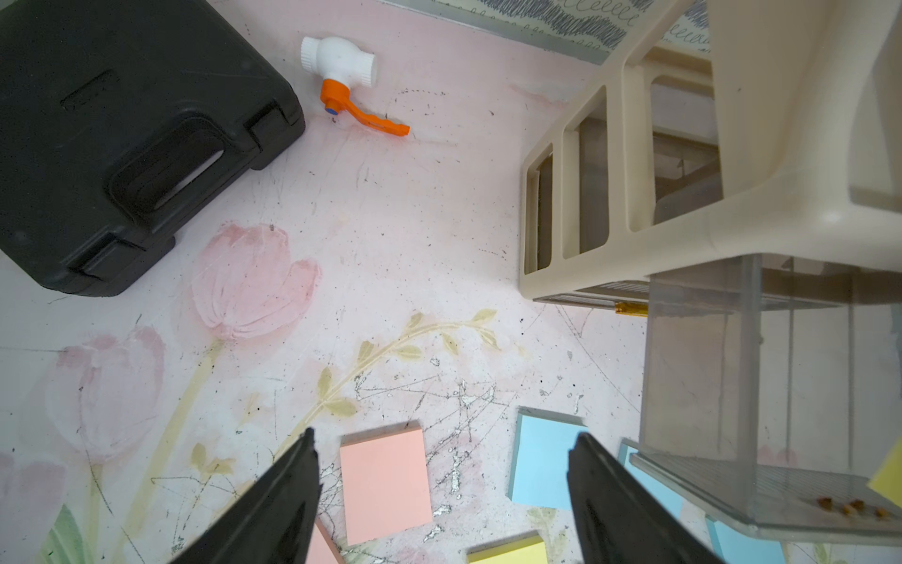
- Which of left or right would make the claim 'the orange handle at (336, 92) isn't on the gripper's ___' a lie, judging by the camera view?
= left
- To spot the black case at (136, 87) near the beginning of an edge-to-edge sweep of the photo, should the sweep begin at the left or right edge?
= left
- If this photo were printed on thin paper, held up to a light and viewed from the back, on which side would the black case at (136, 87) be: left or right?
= right
